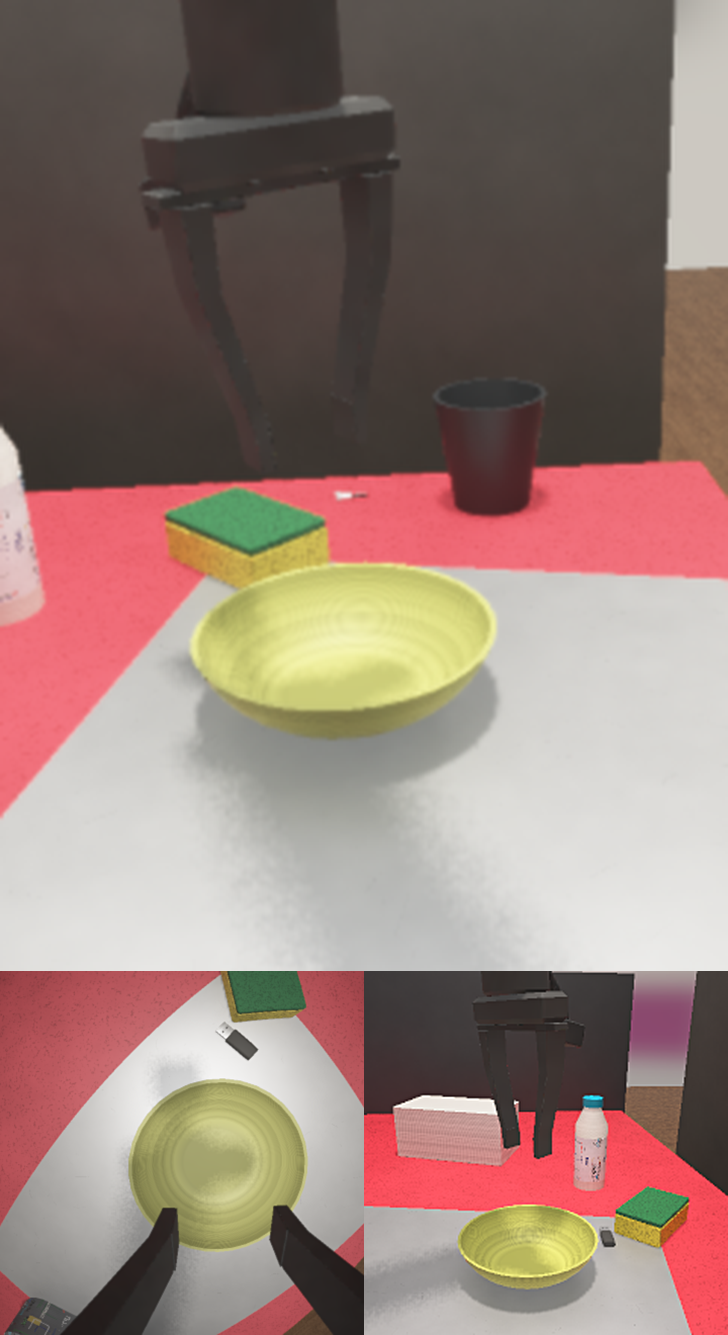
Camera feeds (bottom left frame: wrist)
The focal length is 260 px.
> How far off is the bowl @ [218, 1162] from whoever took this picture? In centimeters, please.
23.7 centimeters
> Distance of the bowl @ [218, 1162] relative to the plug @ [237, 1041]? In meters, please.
0.113 meters
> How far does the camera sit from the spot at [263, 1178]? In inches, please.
9.2 inches
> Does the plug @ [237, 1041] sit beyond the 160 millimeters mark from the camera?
Yes
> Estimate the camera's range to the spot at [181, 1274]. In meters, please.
0.273 meters
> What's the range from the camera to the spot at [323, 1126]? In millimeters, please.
229 millimeters
